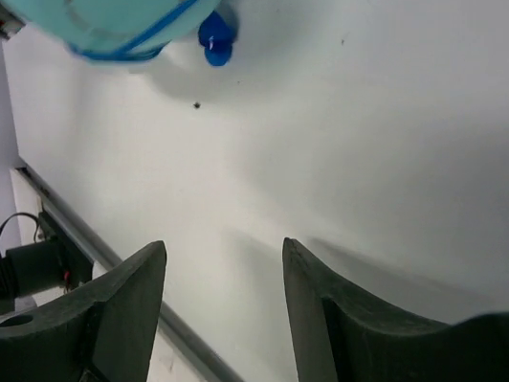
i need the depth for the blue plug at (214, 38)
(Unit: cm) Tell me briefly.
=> Close to 16.6cm.
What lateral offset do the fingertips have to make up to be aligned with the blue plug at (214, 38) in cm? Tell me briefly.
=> Just about 0.4cm to the left.
